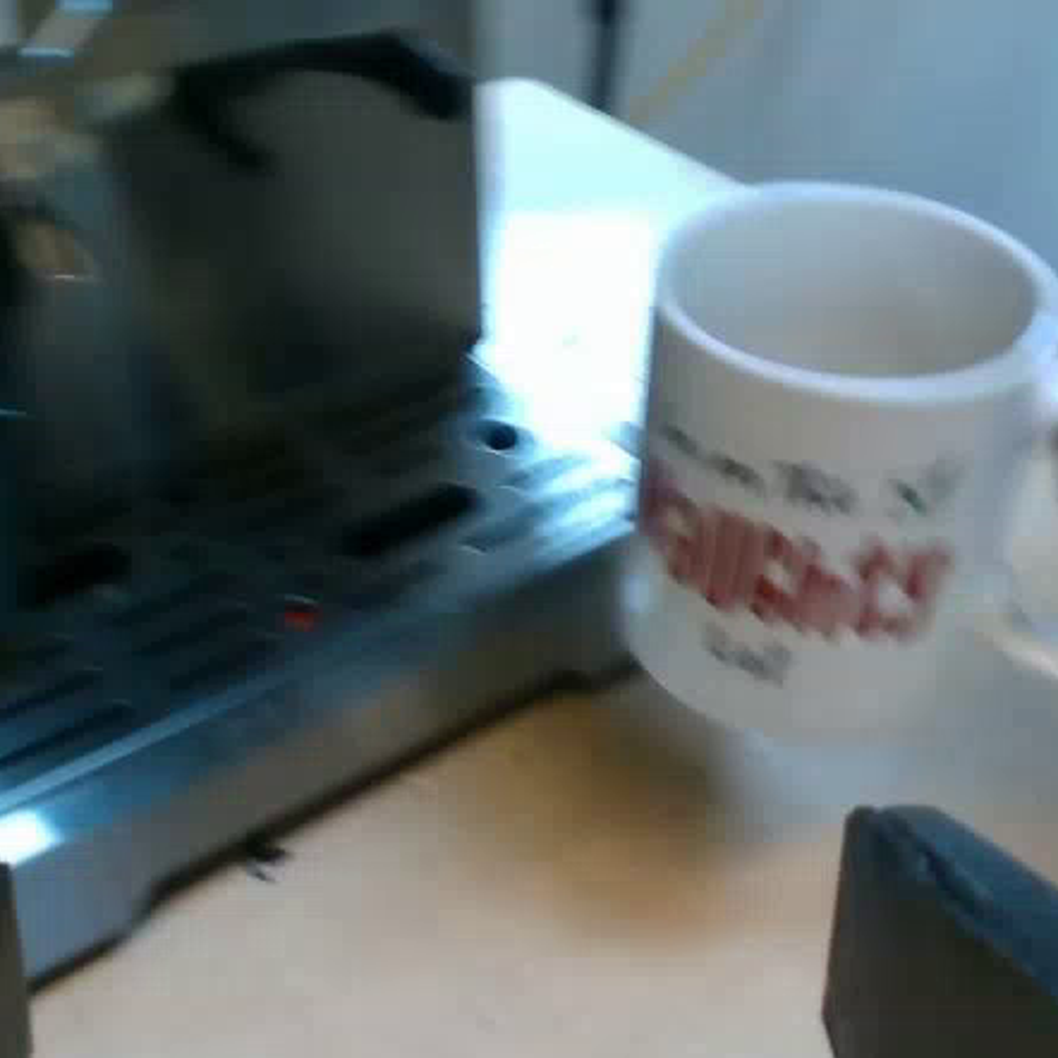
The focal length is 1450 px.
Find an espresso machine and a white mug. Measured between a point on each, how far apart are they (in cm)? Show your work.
Espresso machine: pixel (77, 496), depth ≈ 45.3 cm
White mug: pixel (865, 345), depth ≈ 33.1 cm
Offset in the image plane ≈ 20.6 cm
Depth offset = 45.3 - 33.1 = 12.2 cm
Distance = √(offset in the image plane² + depth offset²) = √(20.6² + 12.2²) = 23.9 cm
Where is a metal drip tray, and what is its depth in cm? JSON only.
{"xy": [357, 585], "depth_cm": 42.9}
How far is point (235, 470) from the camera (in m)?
0.468
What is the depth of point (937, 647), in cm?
31.0
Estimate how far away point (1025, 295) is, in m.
0.295
